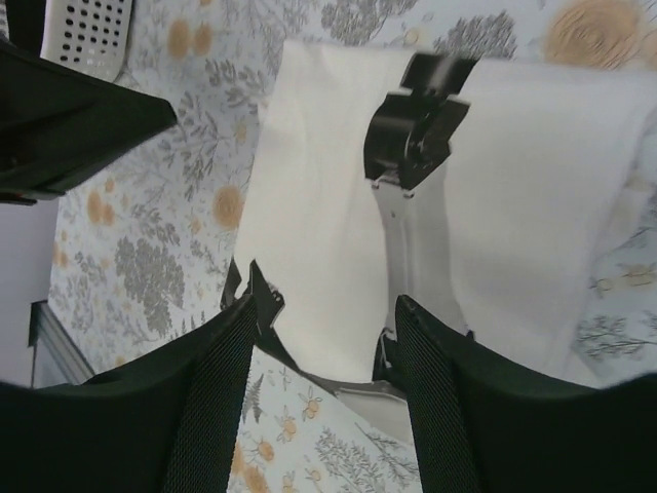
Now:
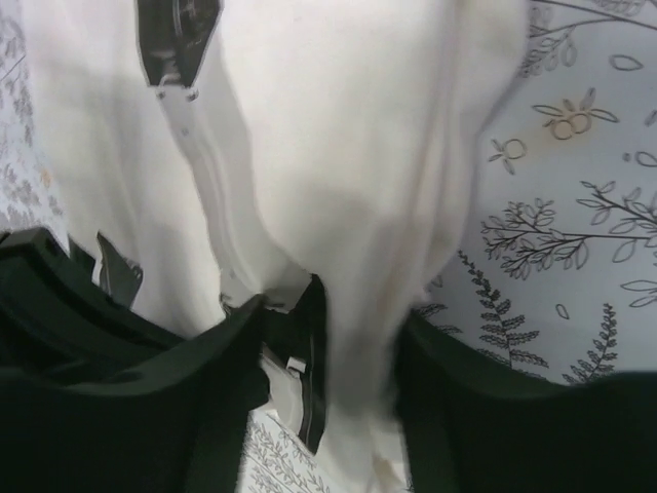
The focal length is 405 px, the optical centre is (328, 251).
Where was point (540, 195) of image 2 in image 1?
[617, 314]
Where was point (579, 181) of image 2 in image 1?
[642, 310]
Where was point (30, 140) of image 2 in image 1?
[190, 196]
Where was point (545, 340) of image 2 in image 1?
hidden
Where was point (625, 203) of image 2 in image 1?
out of view
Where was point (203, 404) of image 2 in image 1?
on the gripper
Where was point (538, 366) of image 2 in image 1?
hidden
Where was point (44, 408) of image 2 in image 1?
on the gripper
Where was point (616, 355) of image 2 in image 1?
out of view
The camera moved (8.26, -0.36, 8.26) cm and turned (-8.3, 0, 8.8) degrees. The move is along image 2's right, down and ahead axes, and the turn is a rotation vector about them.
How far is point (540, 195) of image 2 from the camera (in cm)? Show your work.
Same point in image 1: (617, 314)
Lens distortion: small
Without the rotation = (617, 314) rotated by (8.3, 0, -8.8) degrees = (618, 210)
Shift in x = 618 - 540 = 78 px
Pixels from centre = 618 - 328 = 290 px
Depth = (focal length × move right - pixels from centre × move ahead) / shift = (405 × 8.26 - 290 × 8.26) / 78 = (3345.3 - 2395.4) / 78 = 949.9 / 78 = 12.2 cm
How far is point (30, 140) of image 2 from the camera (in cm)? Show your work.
Same point in image 1: (190, 196)
Lens distortion: small
Without the rotation = (190, 196) rotated by (8.3, 0, -8.8) degrees = (175, 158)
Shift in x = 175 - 30 = 145 px
Pixels from centre = 175 - 328 = -153 px
Depth = (focal length × move right - pixels from centre × move ahead) / shift = (405 × 8.26 - (-153) × 8.26) / 145 = (3345.3 - (-1263.78)) / 145 = 4609.08 / 145 = 31.8 cm
